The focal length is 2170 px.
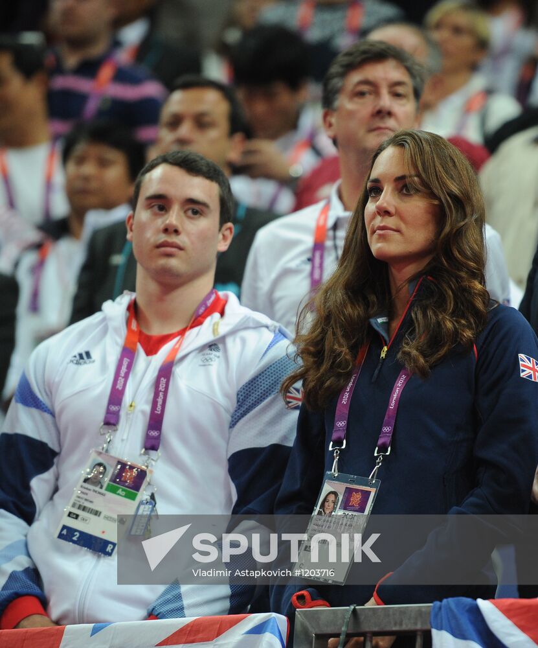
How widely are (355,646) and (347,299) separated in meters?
1.49

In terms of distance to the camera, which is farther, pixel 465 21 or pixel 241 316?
pixel 465 21

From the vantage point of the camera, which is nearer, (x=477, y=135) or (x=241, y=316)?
(x=241, y=316)

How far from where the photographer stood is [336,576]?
248 inches

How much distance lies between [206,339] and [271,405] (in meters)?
0.41

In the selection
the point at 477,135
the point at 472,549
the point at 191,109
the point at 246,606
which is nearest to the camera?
the point at 472,549

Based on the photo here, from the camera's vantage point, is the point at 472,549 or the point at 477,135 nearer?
the point at 472,549

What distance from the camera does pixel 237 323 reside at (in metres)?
7.84

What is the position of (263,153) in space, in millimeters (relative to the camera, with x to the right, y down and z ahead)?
(-35, -1010, 12891)

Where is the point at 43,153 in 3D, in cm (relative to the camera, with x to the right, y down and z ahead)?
(-154, -116, 1480)

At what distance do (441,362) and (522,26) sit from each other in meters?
11.8

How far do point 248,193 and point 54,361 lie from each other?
500 cm

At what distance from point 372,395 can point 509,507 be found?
2.27 feet

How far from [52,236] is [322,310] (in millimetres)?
6370

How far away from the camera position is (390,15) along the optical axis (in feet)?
55.2

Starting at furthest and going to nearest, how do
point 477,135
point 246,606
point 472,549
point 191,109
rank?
1. point 477,135
2. point 191,109
3. point 246,606
4. point 472,549

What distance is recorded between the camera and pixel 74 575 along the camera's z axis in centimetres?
707

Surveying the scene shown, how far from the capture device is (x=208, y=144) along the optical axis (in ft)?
39.0

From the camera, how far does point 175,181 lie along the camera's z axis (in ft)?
27.1

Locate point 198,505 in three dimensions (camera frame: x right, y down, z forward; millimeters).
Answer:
(-239, 612, 7332)

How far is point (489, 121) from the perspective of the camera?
1446cm

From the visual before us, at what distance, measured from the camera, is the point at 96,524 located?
284 inches

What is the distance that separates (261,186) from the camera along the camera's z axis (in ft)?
42.4
